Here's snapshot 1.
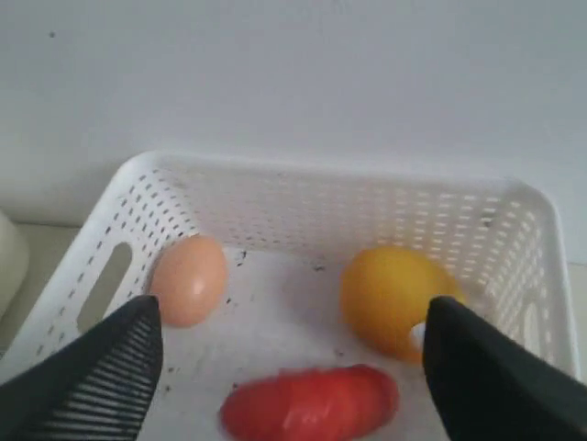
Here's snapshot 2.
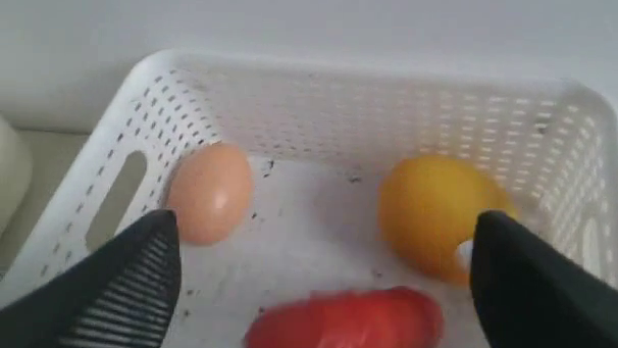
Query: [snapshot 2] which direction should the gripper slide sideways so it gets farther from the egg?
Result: right
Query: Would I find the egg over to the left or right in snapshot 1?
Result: left
